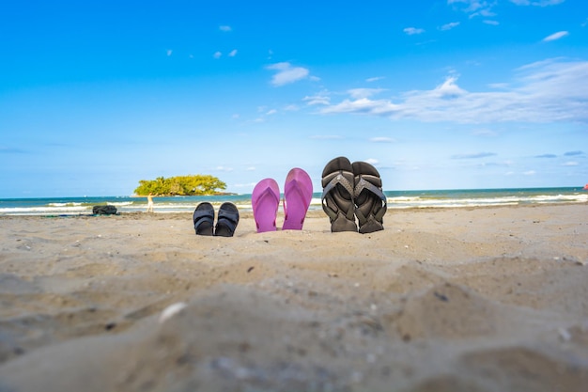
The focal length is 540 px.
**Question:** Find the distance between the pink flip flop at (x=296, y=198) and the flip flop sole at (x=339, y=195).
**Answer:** 0.7 ft

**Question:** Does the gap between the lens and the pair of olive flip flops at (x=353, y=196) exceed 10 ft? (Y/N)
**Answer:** N

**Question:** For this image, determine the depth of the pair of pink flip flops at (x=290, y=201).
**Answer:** 6.5 ft

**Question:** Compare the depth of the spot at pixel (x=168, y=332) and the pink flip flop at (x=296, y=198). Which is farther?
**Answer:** the pink flip flop at (x=296, y=198)

